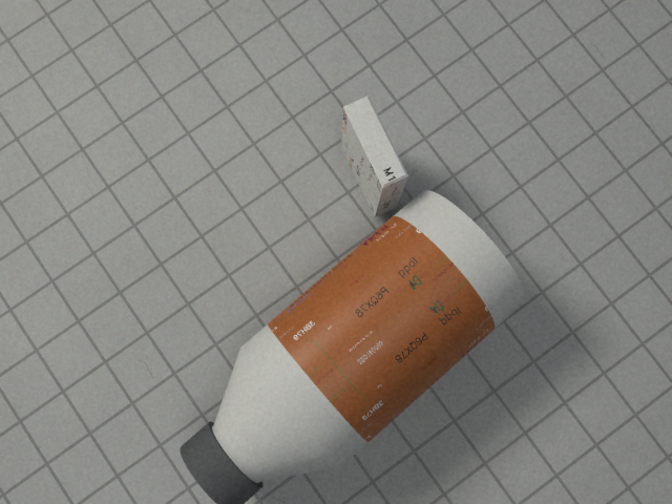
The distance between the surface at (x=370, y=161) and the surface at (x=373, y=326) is 58 millimetres.
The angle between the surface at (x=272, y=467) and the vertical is 40 deg.
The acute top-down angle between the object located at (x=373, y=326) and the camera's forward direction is 49 deg.
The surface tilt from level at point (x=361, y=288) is 30 deg.
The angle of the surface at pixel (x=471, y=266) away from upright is 80 deg.
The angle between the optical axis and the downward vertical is 9 deg.
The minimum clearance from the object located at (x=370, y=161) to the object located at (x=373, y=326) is 5 millimetres.
